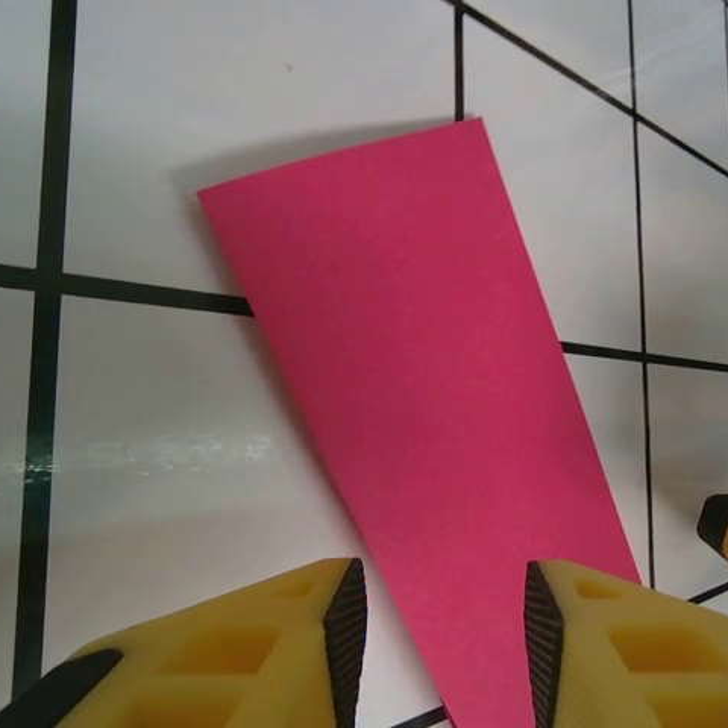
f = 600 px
Input: Tell me how to nudge the arm so it's aiming right at the pink paper sheet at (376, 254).
A: left by 2 centimeters, up by 3 centimeters B: left by 2 centimeters, down by 3 centimeters
Output: A
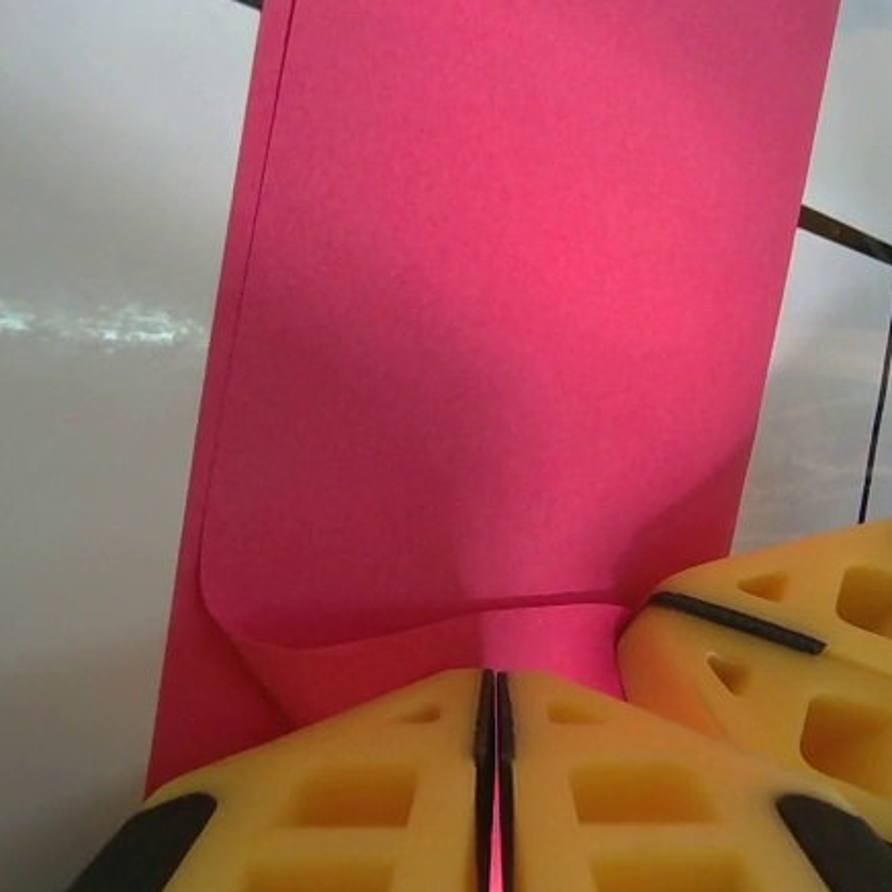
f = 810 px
Input: Tell me how to nudge the arm so it's aiming right at the pink paper sheet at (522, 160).
A: right by 0 centimeters, down by 6 centimeters B: right by 0 centimeters, up by 6 centimeters
Output: B
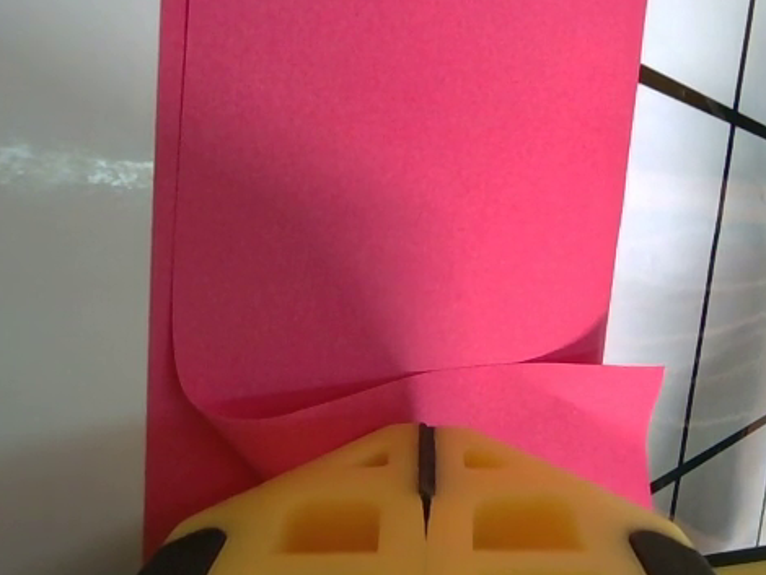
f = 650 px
Input: Tell me how to nudge the arm so it's aiming right at the pink paper sheet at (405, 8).
A: left by 0 centimeters, up by 6 centimeters B: left by 0 centimeters, down by 6 centimeters
Output: A
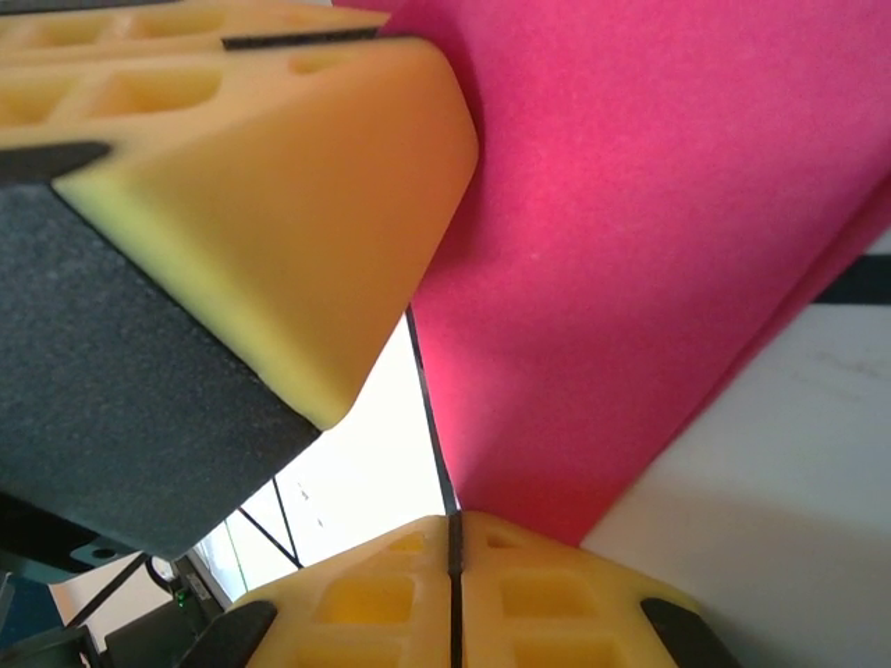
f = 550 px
Input: Tell me how to nudge the arm so it's aiming right at the pink sheet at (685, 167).
A: right by 2 centimeters, down by 6 centimeters B: right by 2 centimeters, up by 6 centimeters
Output: B
